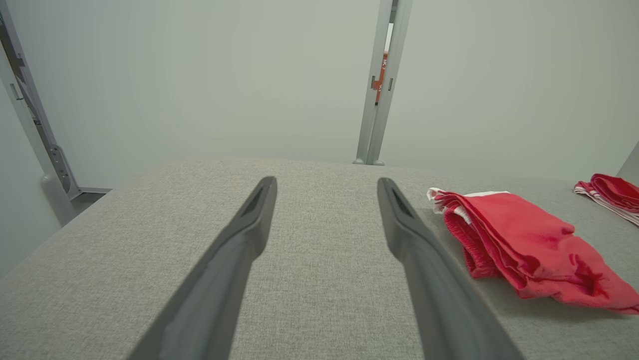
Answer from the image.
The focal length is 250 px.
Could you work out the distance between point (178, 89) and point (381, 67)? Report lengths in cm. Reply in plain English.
Taking depth into account, point (178, 89) and point (381, 67) are 58.6 cm apart.
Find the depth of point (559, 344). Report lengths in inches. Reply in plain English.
Point (559, 344) has a depth from the camera of 7.7 in.
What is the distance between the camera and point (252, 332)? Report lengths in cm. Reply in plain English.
From the viewpoint of this photo, point (252, 332) is 19.3 cm away.
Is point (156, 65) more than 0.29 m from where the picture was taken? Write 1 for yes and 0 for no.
1
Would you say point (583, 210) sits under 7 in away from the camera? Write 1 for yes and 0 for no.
0
